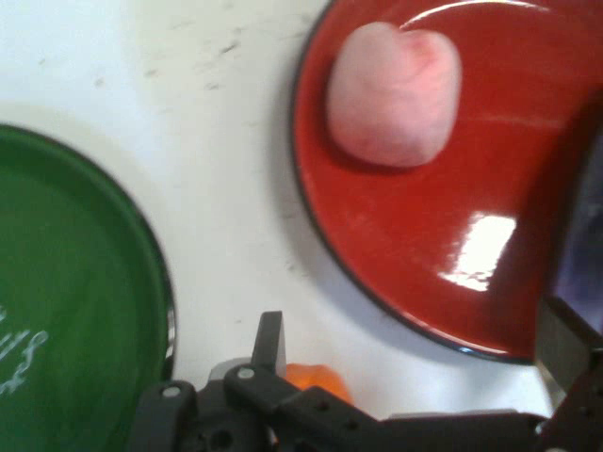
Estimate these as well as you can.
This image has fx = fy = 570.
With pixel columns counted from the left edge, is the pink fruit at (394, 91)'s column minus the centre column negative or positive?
positive
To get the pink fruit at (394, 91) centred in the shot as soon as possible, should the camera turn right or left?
right
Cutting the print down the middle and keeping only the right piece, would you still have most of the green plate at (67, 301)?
no
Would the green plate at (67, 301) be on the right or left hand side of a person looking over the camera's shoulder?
left
